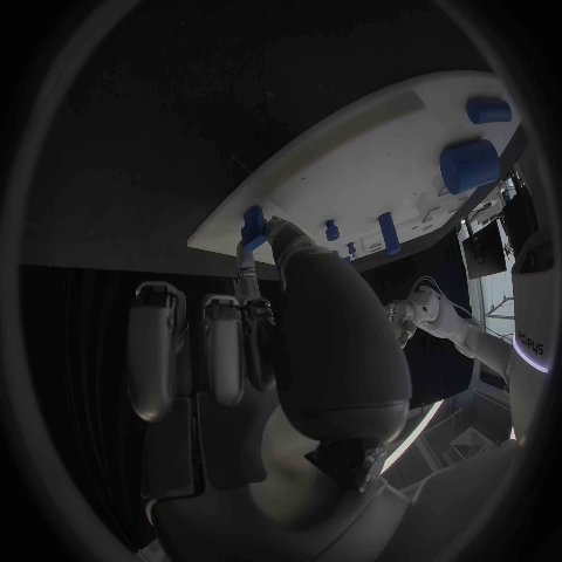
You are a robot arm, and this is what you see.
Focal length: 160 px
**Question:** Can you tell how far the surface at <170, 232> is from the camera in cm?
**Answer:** Roughly 13.9 centimeters

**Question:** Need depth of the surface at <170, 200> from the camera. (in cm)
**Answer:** Roughly 10.3 centimeters

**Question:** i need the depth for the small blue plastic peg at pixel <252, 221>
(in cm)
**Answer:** Roughly 12.8 centimeters

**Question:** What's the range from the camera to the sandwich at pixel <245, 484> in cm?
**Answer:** Sandwich not found

